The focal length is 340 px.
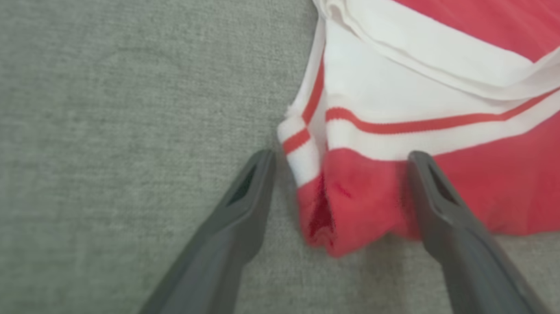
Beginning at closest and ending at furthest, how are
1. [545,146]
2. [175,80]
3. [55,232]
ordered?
[55,232] → [175,80] → [545,146]

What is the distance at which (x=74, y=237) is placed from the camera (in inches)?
3.21

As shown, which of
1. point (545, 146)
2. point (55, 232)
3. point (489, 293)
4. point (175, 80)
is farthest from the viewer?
point (545, 146)

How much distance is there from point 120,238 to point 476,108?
0.428ft

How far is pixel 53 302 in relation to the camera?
0.250ft

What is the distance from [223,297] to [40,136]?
6.1 cm

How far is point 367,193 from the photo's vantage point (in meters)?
0.095

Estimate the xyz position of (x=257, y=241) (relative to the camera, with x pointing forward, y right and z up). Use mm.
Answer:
(86, -5, -21)

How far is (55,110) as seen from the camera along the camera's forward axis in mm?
93

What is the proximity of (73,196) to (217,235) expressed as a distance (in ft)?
0.120

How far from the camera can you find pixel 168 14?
11.7 cm

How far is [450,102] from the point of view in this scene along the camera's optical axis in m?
0.125

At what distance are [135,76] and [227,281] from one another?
0.066 metres

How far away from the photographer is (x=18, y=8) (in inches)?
4.09

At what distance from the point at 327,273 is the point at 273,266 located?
15mm

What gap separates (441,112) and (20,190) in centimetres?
12.9

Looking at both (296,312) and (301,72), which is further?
(301,72)

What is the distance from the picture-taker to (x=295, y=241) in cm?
9.3

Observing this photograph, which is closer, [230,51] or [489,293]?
[489,293]

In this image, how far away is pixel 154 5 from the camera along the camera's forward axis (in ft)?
0.387

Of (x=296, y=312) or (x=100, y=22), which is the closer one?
(x=296, y=312)

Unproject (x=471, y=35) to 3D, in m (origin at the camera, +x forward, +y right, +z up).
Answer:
(0.149, 0.094, 0.060)

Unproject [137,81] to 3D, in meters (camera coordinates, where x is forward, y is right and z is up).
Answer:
(0.102, -0.042, 0.022)
